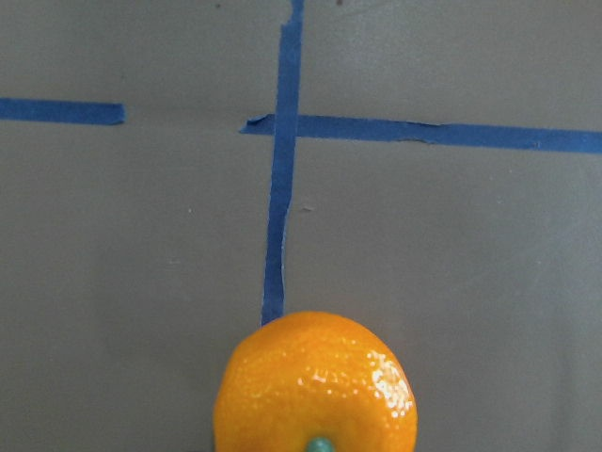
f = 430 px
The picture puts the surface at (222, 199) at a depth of 195 millimetres.
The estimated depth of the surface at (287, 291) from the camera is 194 millimetres.
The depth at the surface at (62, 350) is 193 millimetres.
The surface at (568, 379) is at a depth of 194 millimetres.
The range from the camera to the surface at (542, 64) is 197 millimetres.
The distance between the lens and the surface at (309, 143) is 195 millimetres.
